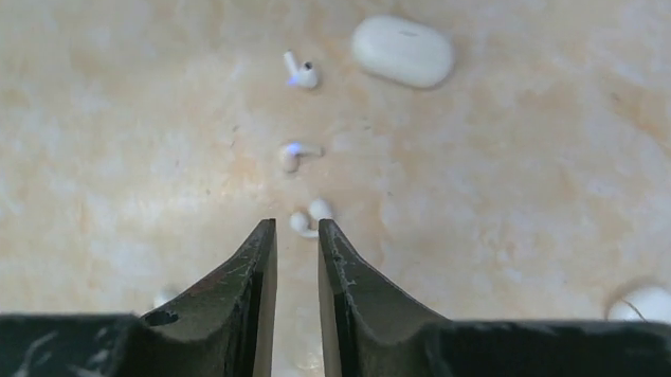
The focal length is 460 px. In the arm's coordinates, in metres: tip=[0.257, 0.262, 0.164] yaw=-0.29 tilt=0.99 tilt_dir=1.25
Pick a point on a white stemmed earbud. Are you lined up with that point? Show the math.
White stemmed earbud: pixel (295, 149)
Going straight down, the gripper lands at: (290, 230)
Offset right in the picture ≈ 0.003 m
Offset up in the picture ≈ 0.052 m
Picture right, in the arm's axes = (cos(yaw), sin(yaw)) = (cos(-0.29), sin(-0.29)) = (0.958, -0.286)
Picture up, in the arm's axes = (-sin(yaw), cos(yaw)) = (0.286, 0.958)
Move = offset right * picture right + offset up * picture up = 0.003 * (0.958, -0.286) + 0.052 * (0.286, 0.958) = (0.018, 0.049) m
Target = tip + move = (0.257, 0.262) + (0.018, 0.049) = (0.275, 0.311) m
Distance to move = sqrt(0.018^2 + 0.049^2) = 0.052 m
Lined up (within 0.02 m)? 0.052 >= 0.02, so no
